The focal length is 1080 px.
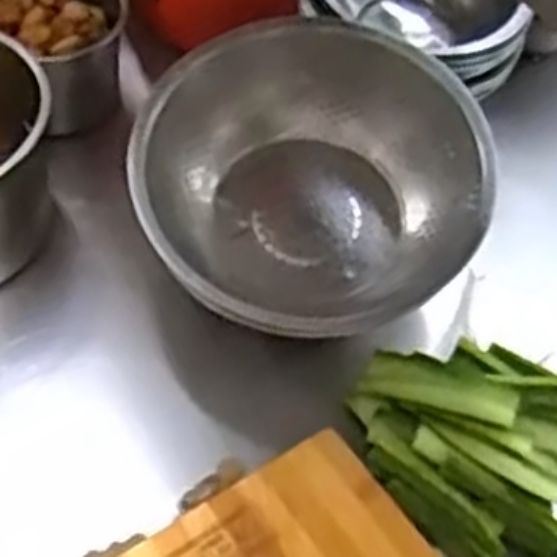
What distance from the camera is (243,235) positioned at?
0.754 m

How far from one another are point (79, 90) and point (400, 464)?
39.2 cm

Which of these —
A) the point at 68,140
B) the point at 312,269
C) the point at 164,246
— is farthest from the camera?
the point at 68,140

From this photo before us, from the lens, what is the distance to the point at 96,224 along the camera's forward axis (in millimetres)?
811

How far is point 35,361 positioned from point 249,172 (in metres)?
0.199

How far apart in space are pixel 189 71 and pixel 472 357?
0.888 feet

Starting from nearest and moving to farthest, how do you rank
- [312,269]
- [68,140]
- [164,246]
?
1. [164,246]
2. [312,269]
3. [68,140]

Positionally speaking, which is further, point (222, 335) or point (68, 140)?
point (68, 140)

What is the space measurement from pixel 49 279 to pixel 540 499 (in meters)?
0.382

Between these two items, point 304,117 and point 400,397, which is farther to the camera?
point 304,117

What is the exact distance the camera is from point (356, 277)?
74.4 centimetres

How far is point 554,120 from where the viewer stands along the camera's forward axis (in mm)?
920

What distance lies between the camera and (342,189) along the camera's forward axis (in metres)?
0.779

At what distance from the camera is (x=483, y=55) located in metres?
0.768

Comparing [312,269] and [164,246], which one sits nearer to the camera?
[164,246]

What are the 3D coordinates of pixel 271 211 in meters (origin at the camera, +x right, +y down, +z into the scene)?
(-0.005, -0.048, 0.766)

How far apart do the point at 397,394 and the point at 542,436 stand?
0.094m

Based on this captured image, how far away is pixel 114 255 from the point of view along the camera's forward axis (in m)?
0.798

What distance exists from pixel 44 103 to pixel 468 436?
13.70 inches

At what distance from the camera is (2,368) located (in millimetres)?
743

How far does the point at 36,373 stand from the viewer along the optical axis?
745 mm

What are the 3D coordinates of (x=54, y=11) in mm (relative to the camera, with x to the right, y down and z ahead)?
(-180, -214, 858)

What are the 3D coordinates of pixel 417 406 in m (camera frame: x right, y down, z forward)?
(0.089, 0.081, 0.687)
